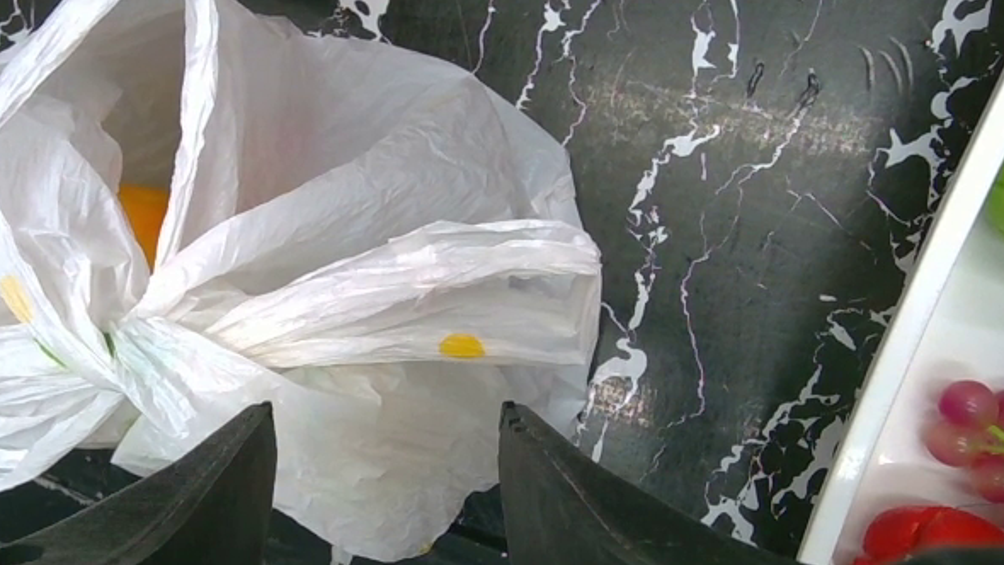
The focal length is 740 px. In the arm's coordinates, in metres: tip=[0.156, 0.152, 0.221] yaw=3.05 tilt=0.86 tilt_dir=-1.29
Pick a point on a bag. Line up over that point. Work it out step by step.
Bag: at (365, 291)
Spot straight below the gripper: (561, 327)
Offset right in the image ≈ -0.020 m
Offset up in the image ≈ 0.024 m
Image right, in the arm's axes = (cos(yaw), sin(yaw)) = (cos(3.05), sin(3.05)) = (-0.996, 0.091)
Image up, in the arm's axes = (-sin(yaw), cos(yaw)) = (-0.091, -0.996)
Move = offset right · image right + offset up · image up = -0.020 · (-0.996, 0.091) + 0.024 · (-0.091, -0.996) = (0.018, -0.026) m
Target = tip + move = (0.156, 0.152) + (0.018, -0.026) = (0.174, 0.126) m
Length of the move = √(0.018² + (-0.026)²) = 0.032 m
Already lined up (within 0.02 m)? 0.032 ≥ 0.02, so no
